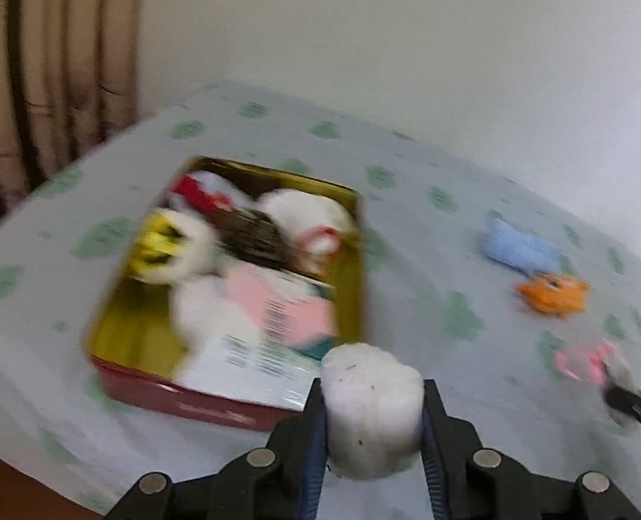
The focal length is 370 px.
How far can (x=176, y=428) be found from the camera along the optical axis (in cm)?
21.1

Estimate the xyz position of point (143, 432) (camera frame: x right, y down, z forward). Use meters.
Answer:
(-0.124, 0.111, 0.205)

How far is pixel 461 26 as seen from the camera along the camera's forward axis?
17.64 inches

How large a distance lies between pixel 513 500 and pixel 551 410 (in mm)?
302

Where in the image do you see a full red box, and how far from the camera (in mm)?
(227, 273), 237 mm

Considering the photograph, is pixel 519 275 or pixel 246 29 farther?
pixel 246 29

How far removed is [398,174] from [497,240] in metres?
0.172

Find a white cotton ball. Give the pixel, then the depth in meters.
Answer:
(371, 409), 0.097 meters

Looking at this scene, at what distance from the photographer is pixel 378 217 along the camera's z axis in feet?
1.384

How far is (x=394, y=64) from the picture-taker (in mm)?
531

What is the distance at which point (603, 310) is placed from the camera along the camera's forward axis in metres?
0.396

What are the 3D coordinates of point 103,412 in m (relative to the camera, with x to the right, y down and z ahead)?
(-0.156, 0.100, 0.205)

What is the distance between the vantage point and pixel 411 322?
1.058ft

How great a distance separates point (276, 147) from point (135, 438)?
0.400 meters

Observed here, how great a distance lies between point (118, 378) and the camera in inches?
7.21

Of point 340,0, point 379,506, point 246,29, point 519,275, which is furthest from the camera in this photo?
point 246,29

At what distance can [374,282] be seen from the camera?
13.71 inches

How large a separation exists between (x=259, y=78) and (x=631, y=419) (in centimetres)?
73.8

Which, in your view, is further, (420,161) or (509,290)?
(420,161)
